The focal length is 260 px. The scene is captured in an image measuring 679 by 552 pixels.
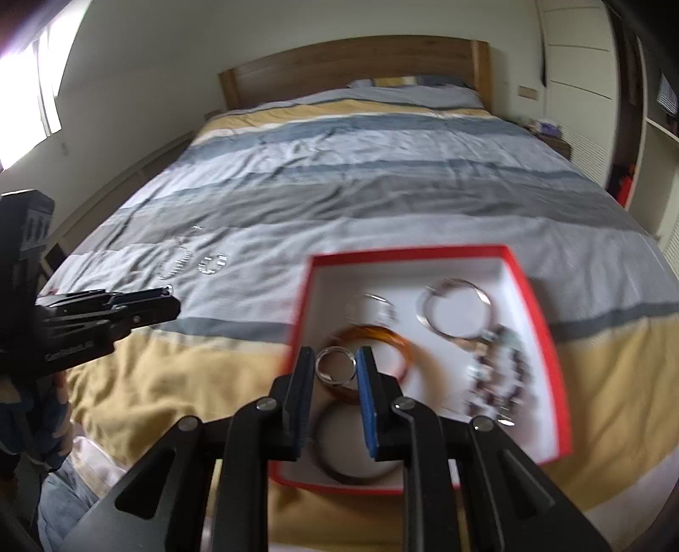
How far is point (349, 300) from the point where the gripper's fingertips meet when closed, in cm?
13.4

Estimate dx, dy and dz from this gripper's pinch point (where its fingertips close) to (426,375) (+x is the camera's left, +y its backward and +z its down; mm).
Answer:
(-73, -66, 37)

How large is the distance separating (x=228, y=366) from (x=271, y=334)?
0.174 ft

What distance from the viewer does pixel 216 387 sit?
0.206m

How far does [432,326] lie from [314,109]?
4.392 ft

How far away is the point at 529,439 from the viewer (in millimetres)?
133

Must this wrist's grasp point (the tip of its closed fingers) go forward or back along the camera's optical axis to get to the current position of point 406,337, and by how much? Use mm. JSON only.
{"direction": "forward", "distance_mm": 93}

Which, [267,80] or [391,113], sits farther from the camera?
[267,80]

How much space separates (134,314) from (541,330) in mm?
302

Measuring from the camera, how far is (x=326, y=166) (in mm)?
555

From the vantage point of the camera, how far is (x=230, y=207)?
1.531 feet

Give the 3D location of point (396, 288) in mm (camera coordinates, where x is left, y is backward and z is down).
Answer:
(-61, -260, 2)

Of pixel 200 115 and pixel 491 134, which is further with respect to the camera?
pixel 200 115

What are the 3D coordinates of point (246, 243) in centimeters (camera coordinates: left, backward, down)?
(13.2, -36.4, -6.2)

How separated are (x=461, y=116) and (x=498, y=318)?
1.154m

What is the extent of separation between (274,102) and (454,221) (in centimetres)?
146.0

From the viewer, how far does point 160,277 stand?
34.7cm

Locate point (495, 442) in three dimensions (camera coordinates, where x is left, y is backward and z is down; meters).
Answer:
(-0.044, -0.053, 0.044)

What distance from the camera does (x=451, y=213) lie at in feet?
1.105

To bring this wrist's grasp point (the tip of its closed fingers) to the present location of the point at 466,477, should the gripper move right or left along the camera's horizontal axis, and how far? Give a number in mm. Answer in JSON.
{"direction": "right", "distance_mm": 36}

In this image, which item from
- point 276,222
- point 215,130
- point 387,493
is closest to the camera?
point 387,493

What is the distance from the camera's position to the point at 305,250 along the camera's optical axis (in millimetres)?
334

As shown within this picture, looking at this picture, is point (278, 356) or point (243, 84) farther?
point (243, 84)

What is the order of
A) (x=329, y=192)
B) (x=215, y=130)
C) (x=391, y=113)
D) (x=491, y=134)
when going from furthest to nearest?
(x=215, y=130), (x=391, y=113), (x=491, y=134), (x=329, y=192)

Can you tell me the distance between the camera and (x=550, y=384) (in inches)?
5.46

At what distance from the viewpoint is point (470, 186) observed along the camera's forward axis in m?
0.399

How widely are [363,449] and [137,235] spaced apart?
641mm
